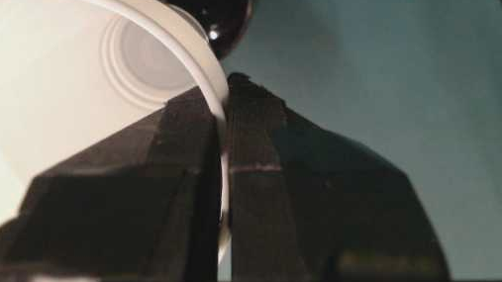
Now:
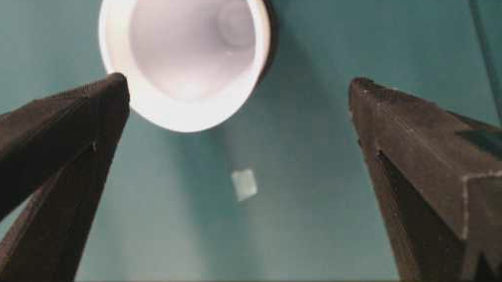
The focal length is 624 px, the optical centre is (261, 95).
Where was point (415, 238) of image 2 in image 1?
on the gripper
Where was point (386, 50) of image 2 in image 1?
out of view
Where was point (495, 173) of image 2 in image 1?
on the gripper
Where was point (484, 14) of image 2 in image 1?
out of view
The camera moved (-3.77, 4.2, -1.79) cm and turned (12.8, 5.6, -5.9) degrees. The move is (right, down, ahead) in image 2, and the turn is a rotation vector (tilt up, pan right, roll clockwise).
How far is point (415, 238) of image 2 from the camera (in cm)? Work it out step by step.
In image 1: it moves with the camera, so can't triangulate
Depth by eye ~ 9.8 cm
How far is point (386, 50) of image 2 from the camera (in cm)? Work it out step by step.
In image 1: out of view, so can't triangulate
Depth by eye ~ 35.7 cm
